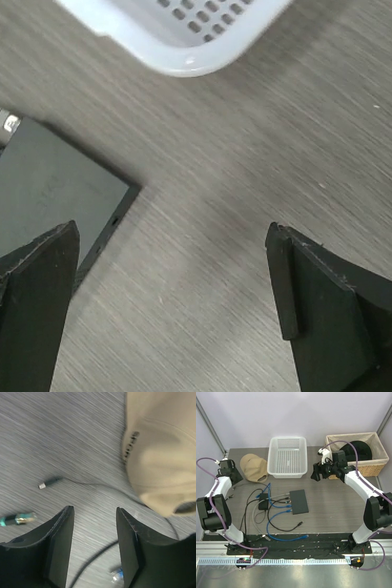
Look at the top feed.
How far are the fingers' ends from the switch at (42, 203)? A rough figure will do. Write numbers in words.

eighteen centimetres

